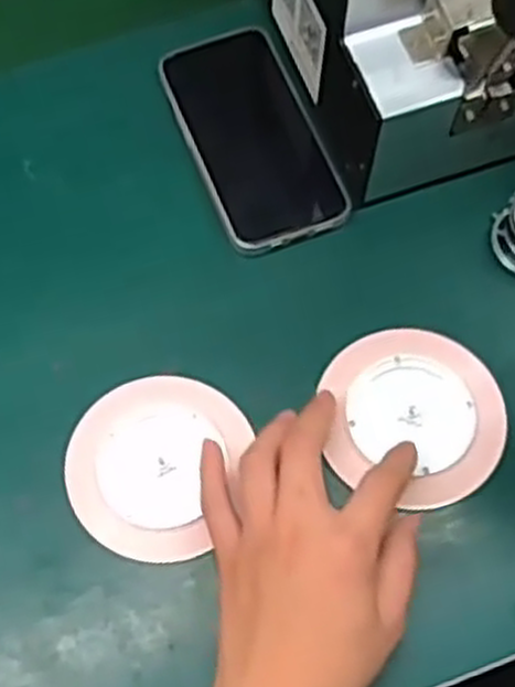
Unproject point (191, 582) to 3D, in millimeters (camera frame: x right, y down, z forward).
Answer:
(-34, 124, 437)

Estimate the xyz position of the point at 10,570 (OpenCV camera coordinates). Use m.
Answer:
(-0.130, 0.120, 0.443)

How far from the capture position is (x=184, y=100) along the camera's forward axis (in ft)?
1.815

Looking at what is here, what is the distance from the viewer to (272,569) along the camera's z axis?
39.0cm

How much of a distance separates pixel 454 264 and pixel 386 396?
10.5 cm

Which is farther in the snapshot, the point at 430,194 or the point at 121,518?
the point at 430,194

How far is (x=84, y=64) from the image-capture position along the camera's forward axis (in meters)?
0.588

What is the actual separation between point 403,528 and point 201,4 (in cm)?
38.4

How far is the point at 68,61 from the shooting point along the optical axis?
588 mm

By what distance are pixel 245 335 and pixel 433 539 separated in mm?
173

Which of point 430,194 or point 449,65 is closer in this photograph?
point 449,65

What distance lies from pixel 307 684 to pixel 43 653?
14.3cm

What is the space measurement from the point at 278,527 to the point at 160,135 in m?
0.277

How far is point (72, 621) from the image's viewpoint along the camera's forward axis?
432 millimetres

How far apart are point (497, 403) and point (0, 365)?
281 mm

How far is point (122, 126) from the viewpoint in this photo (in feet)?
1.850

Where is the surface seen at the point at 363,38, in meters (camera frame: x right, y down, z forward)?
(0.055, -0.158, 0.483)

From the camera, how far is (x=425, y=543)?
1.470 ft

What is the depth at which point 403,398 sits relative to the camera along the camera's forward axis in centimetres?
47.7

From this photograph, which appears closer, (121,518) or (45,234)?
(121,518)

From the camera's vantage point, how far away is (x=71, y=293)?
524 mm
